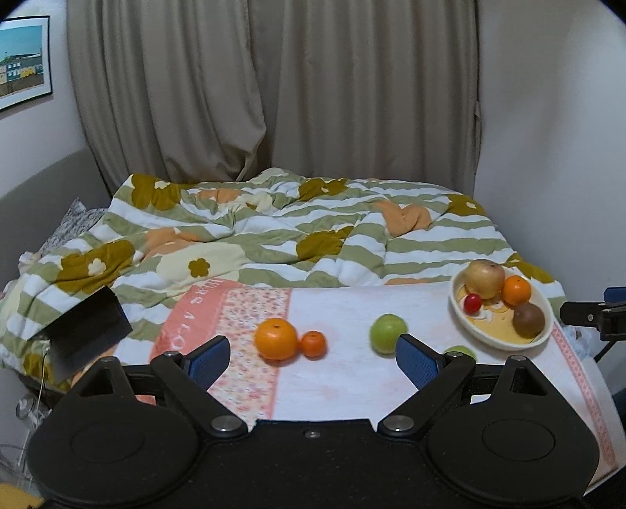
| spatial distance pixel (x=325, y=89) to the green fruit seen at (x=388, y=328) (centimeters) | 129.6 |
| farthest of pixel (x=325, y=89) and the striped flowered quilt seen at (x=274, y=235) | pixel (x=325, y=89) |
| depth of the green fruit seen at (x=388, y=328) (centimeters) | 36.9 |
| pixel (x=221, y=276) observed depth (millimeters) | 833 |
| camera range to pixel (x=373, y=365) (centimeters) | 37.2 |
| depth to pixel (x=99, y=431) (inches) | 1.9 |
